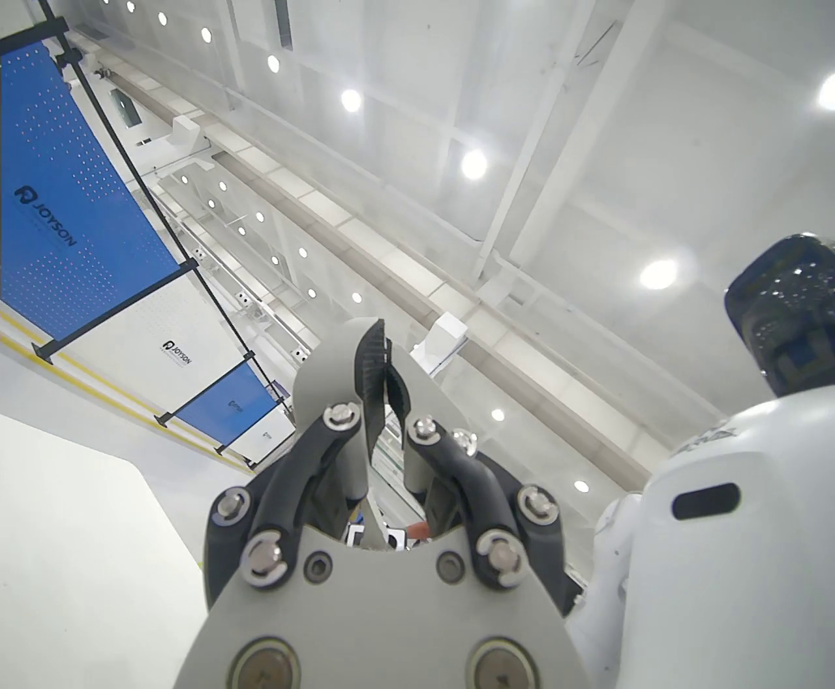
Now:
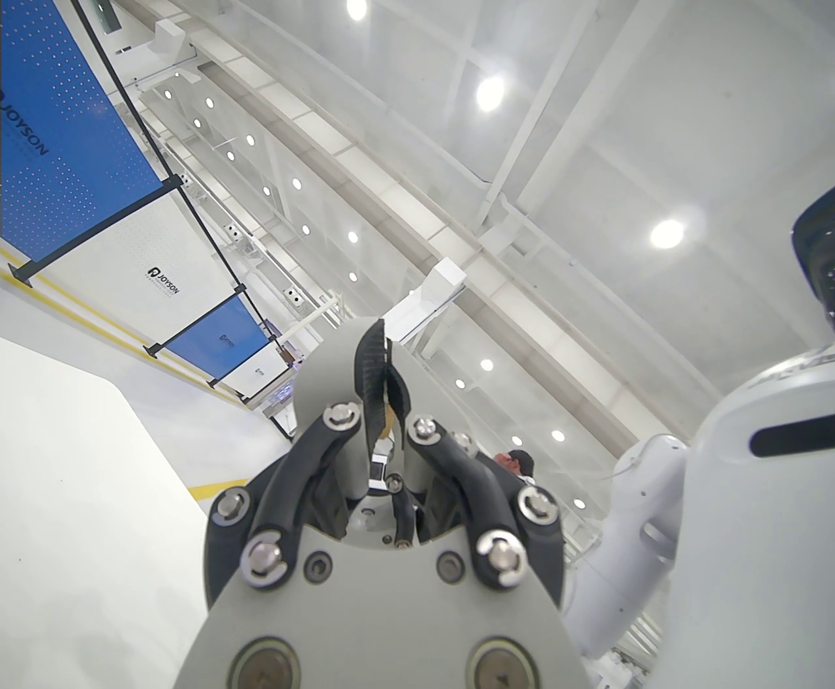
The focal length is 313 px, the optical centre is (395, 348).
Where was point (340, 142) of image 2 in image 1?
[342, 215]
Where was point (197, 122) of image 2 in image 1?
[211, 203]
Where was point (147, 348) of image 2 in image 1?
[158, 418]
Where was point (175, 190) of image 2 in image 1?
[191, 270]
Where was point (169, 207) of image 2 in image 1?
[183, 283]
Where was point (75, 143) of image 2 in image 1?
[99, 233]
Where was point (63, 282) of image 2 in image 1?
[83, 358]
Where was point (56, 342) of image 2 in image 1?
[72, 417]
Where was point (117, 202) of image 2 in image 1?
[136, 283]
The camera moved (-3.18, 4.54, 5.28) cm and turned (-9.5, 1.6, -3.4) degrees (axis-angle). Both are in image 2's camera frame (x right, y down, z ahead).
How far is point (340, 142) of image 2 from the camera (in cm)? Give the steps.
Match in image 1: (342, 215)
Lens distortion: small
Corrected for the turn = (342, 215) rotated by (9.5, -1.6, 3.4) degrees = (338, 144)
Parallax in x = 338 - 340 = -2 px, too small to triangulate
Depth by eye ~ 500.0 cm
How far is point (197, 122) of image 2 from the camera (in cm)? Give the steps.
Match in image 1: (211, 203)
Lens distortion: too large to triangulate
Depth by eye ~ 702.5 cm
